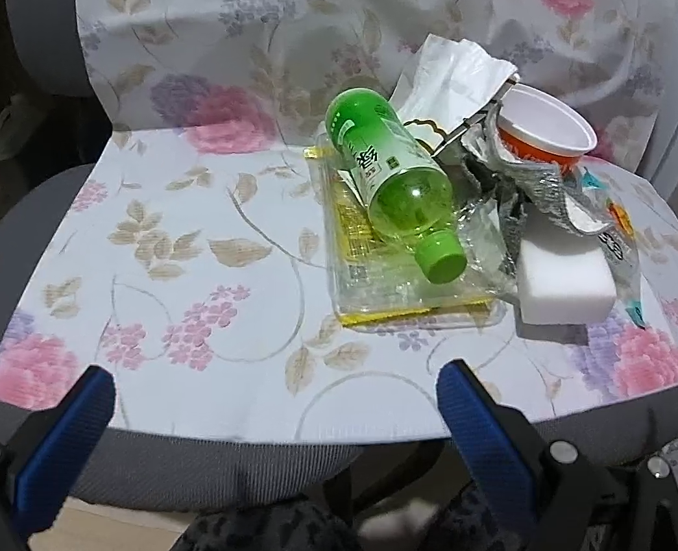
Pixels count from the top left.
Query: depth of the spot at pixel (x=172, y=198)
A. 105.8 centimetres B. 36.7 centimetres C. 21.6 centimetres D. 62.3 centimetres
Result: B
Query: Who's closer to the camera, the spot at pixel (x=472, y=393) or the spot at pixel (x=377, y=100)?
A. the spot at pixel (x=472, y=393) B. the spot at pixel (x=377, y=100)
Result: A
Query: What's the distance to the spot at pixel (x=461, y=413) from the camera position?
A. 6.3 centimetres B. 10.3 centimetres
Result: B
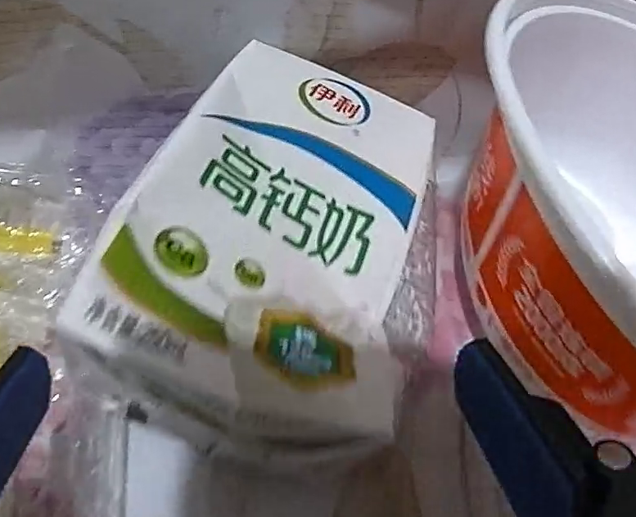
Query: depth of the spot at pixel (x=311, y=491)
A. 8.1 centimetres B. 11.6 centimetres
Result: B
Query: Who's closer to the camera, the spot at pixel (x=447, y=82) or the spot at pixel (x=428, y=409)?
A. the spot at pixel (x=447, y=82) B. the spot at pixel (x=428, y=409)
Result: B
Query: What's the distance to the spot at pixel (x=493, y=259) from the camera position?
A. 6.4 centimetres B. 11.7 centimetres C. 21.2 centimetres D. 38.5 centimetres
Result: B
